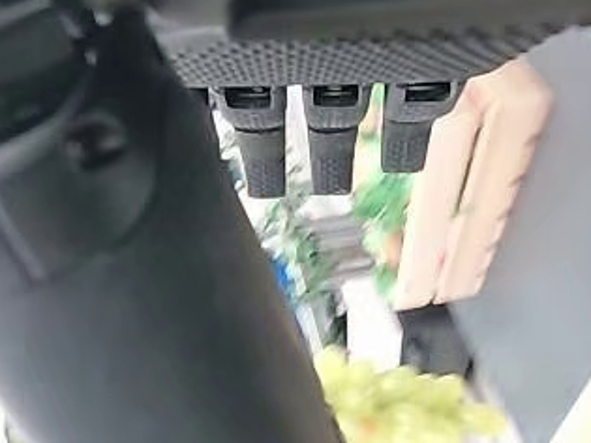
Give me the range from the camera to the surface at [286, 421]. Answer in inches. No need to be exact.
~3 inches.

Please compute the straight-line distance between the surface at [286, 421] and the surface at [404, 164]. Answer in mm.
~117 millimeters.

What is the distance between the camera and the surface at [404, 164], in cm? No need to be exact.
~17 centimeters.

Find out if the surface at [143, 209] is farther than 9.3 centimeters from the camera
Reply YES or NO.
NO.

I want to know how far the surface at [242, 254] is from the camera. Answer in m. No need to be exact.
~0.06 meters.

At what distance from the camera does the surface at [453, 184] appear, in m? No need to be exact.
~0.64 meters.

